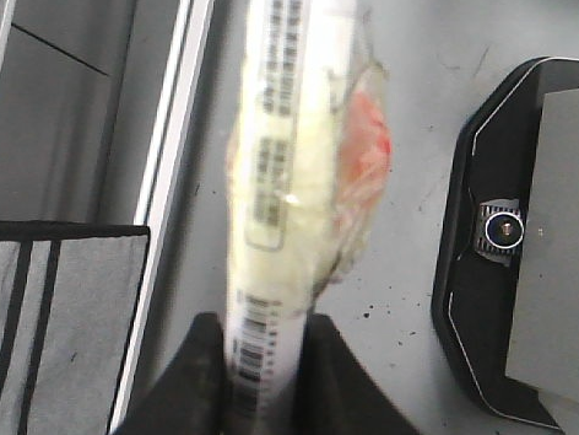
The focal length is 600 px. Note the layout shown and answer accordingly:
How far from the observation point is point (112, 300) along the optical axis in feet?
1.850

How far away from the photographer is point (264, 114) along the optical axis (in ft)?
0.253

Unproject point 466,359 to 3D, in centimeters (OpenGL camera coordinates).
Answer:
(24.9, -19.8, -87.9)

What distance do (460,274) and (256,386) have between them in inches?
32.86

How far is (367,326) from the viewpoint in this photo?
1016mm

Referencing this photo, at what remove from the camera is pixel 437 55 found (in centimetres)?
100.6

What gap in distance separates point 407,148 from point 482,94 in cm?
14.5

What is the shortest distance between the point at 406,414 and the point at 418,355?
0.313 ft

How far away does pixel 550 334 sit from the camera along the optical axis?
2.339ft

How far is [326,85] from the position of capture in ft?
0.248

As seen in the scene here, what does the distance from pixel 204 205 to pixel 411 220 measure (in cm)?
35.8

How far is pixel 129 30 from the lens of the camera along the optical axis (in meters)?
1.071

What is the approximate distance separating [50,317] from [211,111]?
0.666 m

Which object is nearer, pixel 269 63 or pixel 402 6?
pixel 269 63

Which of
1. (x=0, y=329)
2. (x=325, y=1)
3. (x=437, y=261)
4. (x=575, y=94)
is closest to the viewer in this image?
(x=325, y=1)

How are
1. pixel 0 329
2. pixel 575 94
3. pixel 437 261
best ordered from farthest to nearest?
pixel 437 261
pixel 575 94
pixel 0 329

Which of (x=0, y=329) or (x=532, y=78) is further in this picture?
(x=532, y=78)

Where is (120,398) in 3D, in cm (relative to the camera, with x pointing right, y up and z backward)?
(-17.8, -19.0, -64.4)

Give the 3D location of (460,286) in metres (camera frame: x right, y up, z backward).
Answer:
(0.244, -0.098, -0.886)

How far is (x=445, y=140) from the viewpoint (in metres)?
1.001

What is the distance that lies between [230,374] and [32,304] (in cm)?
37.9

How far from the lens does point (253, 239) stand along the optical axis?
83mm

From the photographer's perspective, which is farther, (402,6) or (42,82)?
(402,6)
